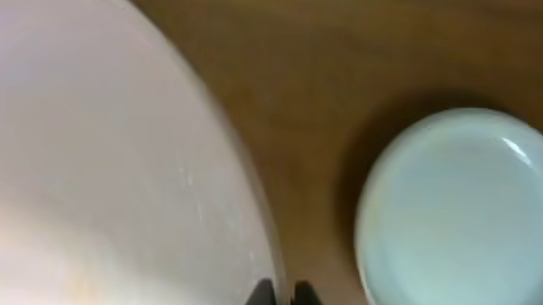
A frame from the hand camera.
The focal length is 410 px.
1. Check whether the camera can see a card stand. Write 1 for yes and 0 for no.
0
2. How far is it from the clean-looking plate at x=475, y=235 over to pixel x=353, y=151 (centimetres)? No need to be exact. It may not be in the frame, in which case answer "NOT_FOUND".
Best guess: 11 centimetres.
